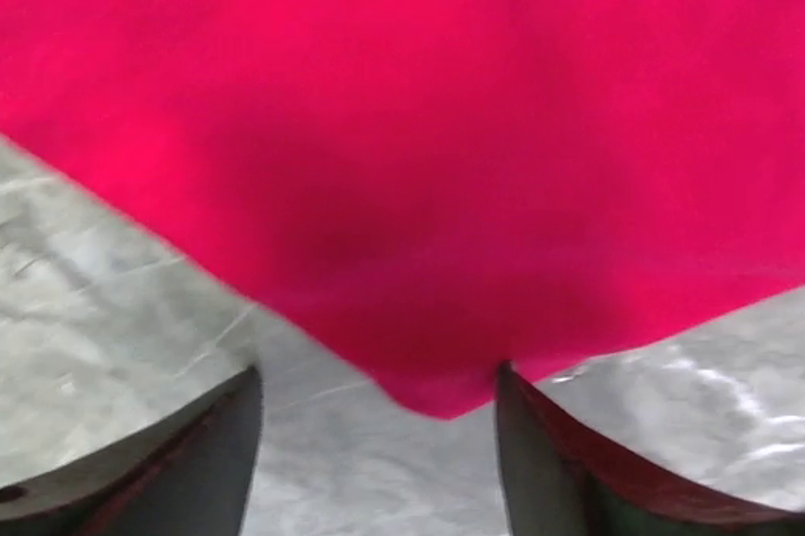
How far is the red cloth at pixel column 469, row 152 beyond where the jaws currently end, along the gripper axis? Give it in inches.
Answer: Approx. 0.7 in
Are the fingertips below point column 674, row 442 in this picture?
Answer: No
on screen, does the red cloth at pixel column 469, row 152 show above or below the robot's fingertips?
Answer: Above
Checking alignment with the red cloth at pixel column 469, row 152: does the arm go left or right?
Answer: Right
